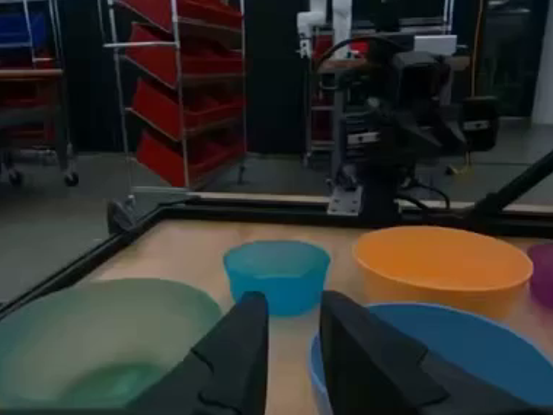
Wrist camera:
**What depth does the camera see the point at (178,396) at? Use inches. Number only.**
2.3

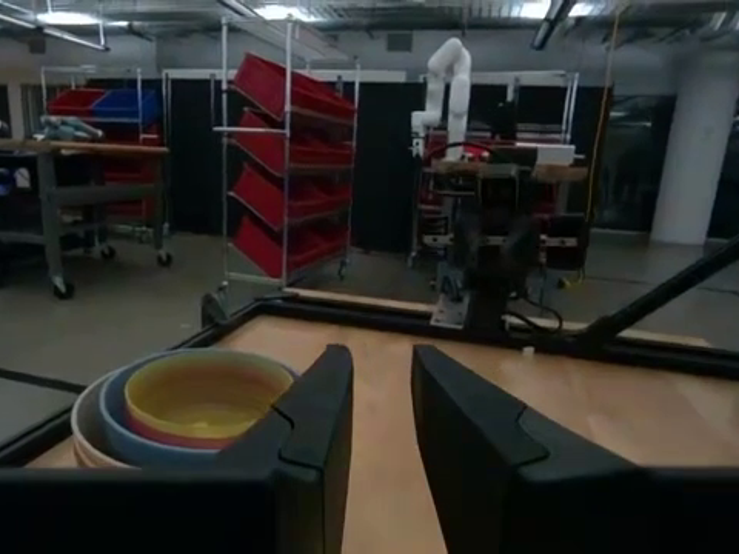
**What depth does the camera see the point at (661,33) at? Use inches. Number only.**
183.7

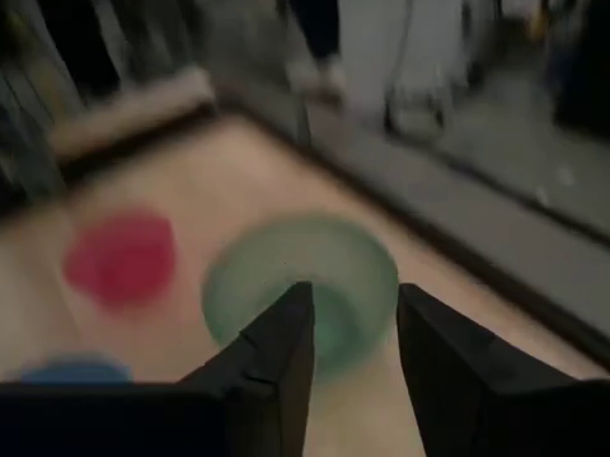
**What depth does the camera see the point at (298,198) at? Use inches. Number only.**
20.7

